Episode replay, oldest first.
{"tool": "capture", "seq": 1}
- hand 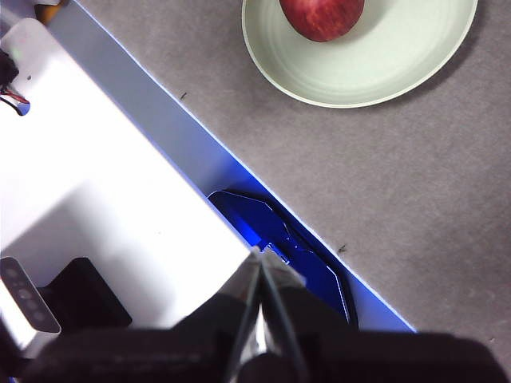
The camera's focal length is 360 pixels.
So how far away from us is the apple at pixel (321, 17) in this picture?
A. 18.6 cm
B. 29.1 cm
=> B
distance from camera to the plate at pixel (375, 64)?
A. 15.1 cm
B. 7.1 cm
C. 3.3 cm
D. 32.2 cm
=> D
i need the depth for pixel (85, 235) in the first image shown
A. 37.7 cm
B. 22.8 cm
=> A
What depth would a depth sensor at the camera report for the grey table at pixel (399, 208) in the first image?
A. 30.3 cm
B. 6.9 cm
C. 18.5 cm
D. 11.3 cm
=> A
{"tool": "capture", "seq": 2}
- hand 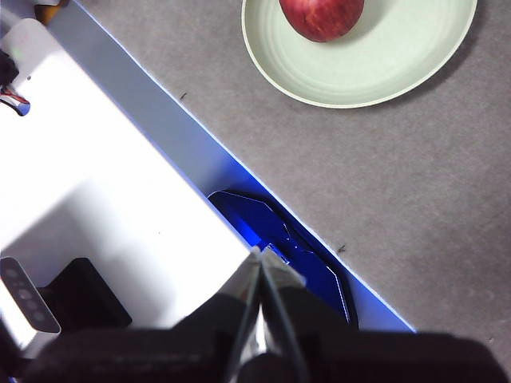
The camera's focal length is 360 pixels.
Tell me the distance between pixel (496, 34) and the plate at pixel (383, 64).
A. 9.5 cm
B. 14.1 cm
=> A
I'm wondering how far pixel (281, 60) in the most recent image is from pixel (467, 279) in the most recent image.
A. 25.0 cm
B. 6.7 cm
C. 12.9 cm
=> A
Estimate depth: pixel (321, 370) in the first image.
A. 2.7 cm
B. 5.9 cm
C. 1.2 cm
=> B
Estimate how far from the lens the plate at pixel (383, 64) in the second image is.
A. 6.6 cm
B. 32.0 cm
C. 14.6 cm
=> B
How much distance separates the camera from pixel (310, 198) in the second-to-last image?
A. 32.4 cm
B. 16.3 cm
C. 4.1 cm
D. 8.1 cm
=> A
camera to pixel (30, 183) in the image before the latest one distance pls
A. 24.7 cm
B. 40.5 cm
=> B
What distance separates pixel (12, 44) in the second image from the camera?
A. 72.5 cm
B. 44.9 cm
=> B
